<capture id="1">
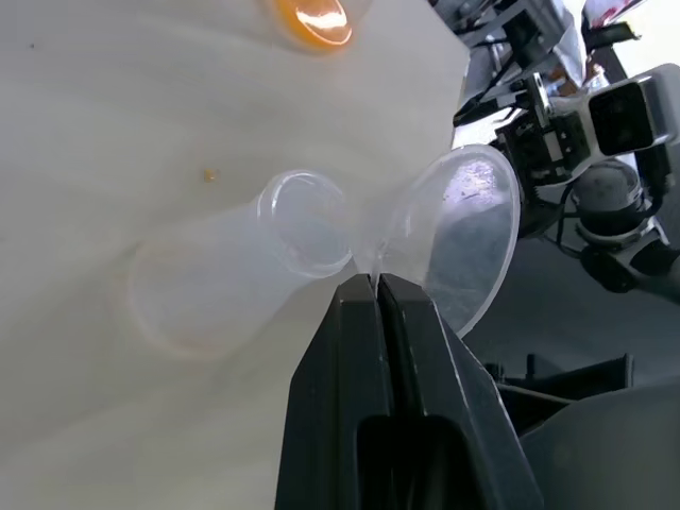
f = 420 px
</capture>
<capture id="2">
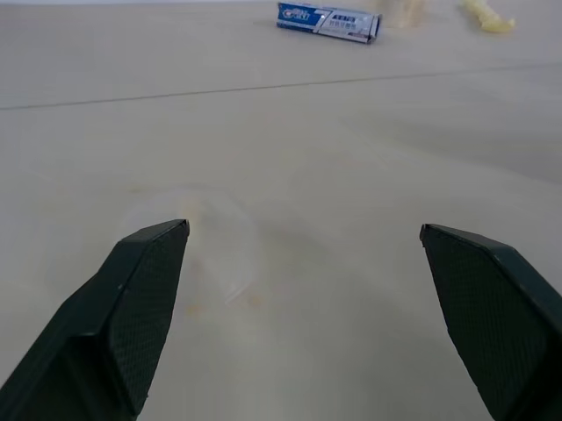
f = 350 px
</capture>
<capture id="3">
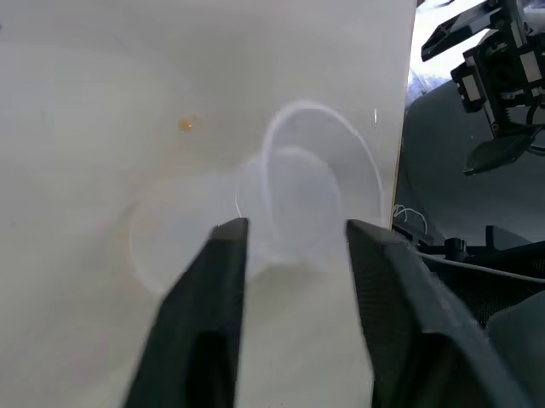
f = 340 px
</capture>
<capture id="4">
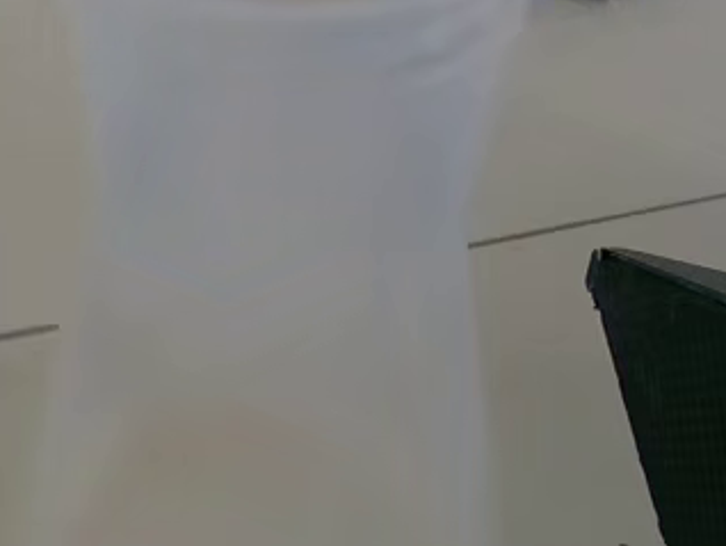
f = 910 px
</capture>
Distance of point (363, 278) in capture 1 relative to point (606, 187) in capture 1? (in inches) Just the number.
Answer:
14.3
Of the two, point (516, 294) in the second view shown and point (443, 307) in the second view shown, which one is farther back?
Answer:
point (443, 307) in the second view shown
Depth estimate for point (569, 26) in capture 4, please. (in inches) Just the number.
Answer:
13.3
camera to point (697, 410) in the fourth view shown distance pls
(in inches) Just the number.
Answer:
3.4
